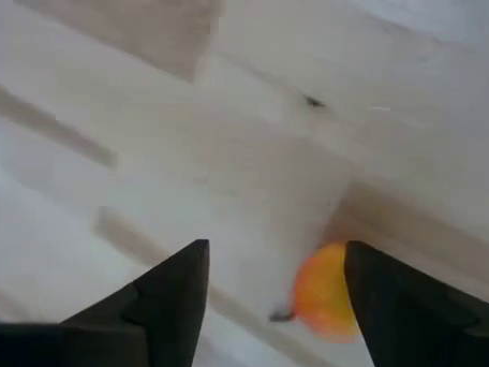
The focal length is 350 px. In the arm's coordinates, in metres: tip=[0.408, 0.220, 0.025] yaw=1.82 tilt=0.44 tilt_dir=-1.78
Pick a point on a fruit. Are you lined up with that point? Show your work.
Fruit: pixel (323, 294)
Where the gripper would land: (303, 229)
Error right in the image ≈ 0.014 m
Error up in the image ≈ -0.015 m
Image right, in the arm's axes = (cos(yaw), sin(yaw)) = (cos(1.82), sin(1.82)) = (-0.247, 0.969)
Image up, in the arm's axes = (-sin(yaw), cos(yaw)) = (-0.969, -0.247)
Move = error right · image right + error up · image up = 0.014 · (-0.247, 0.969) + (-0.015) · (-0.969, -0.247) = (0.011, 0.017) m
Target = tip + move = (0.408, 0.220) + (0.011, 0.017) = (0.419, 0.237) m
Distance to move = √(0.011² + 0.017²) = 0.02025 m
Lined up (within 0.02 m)? 0.02025 ≥ 0.02, so no
